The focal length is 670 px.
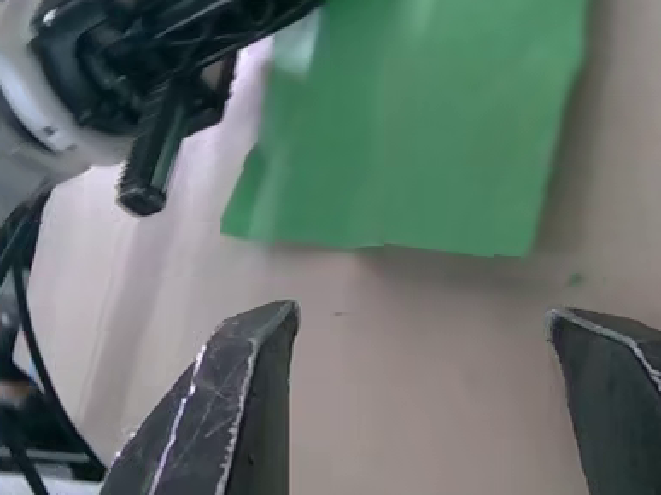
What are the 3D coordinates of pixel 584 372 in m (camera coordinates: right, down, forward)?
(0.035, 0.017, 0.089)

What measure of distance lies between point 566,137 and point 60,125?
0.180 metres

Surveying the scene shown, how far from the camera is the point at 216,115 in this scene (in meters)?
0.260

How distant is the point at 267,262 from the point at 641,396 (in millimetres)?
191

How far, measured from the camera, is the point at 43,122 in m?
0.239

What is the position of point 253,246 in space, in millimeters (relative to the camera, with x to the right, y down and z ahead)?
(-30, 0, 266)

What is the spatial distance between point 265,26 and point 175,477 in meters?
0.176

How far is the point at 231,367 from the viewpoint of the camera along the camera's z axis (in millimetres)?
75

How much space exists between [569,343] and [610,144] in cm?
4.6

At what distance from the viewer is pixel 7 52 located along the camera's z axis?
0.218m

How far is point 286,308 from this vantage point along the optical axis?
3.83 inches

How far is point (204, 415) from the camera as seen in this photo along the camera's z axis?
69 mm

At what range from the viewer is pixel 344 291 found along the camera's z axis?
20.0cm

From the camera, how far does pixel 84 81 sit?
23.0 cm

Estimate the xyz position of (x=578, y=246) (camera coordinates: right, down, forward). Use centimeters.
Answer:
(4.6, 0.0, 12.1)

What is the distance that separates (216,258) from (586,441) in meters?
0.225

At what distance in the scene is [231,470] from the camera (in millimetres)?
63
